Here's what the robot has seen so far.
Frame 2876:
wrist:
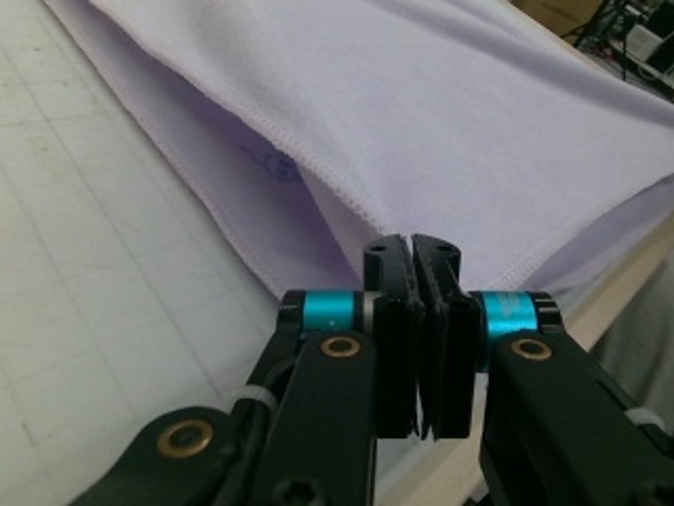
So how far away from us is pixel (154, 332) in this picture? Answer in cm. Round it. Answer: 13
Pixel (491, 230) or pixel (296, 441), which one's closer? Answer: pixel (296, 441)
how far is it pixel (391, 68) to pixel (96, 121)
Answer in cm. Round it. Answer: 16
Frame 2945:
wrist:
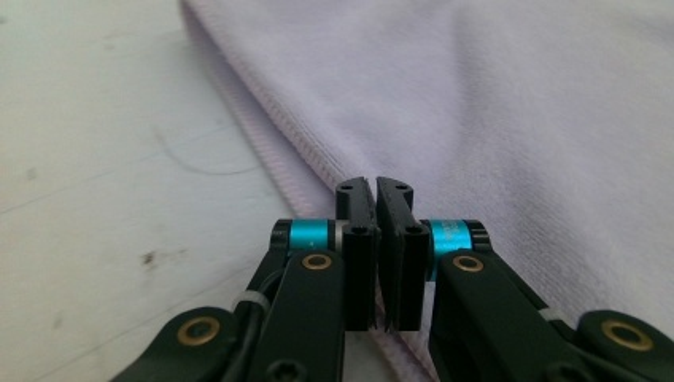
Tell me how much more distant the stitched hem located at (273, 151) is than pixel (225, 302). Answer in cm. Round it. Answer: 3
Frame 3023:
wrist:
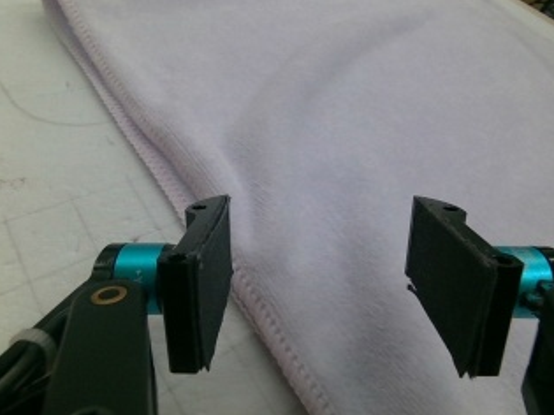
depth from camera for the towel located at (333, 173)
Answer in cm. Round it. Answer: 17
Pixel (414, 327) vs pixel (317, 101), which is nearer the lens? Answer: pixel (414, 327)
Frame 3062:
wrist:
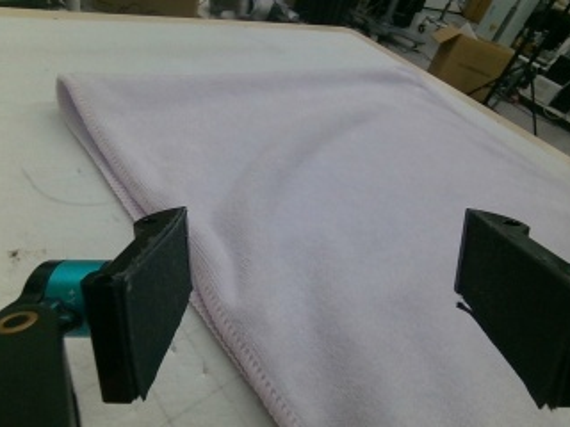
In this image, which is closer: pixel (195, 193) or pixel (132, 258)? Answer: pixel (132, 258)
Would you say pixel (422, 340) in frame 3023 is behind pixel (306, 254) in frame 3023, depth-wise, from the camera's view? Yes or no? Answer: no
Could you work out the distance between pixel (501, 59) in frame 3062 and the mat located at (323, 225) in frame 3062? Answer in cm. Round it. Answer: 278
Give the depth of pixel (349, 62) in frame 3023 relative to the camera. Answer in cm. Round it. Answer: 23
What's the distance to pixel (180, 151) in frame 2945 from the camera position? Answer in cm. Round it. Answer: 13
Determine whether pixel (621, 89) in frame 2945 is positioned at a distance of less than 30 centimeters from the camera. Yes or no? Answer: yes
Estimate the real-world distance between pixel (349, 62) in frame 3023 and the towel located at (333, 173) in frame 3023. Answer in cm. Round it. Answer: 10
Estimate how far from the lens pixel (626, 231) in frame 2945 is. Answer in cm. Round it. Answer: 12
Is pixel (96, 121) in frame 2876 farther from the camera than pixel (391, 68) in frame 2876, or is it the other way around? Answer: pixel (391, 68) in frame 2876
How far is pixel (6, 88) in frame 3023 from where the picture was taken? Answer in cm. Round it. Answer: 15
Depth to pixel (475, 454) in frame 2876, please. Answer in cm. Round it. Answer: 13
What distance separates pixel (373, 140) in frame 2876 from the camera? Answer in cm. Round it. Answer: 21
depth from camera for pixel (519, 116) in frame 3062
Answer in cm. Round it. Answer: 263
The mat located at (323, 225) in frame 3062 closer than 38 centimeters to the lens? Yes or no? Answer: yes
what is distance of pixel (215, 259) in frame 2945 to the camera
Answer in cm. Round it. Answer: 11
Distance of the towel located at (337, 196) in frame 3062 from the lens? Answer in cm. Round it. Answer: 24
